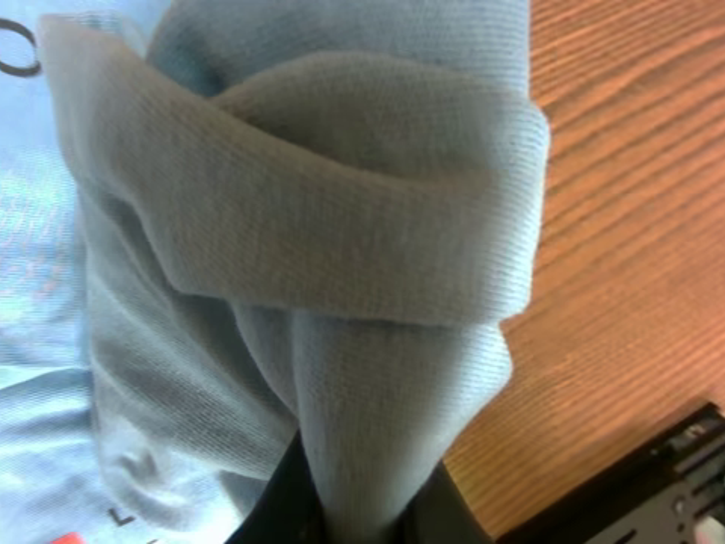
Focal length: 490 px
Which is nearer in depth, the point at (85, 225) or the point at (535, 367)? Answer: Should be the point at (85, 225).
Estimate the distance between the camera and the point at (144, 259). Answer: About 133 mm.
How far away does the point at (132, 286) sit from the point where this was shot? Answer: Close to 144 mm.
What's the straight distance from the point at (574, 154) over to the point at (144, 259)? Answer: Roughly 166 mm.
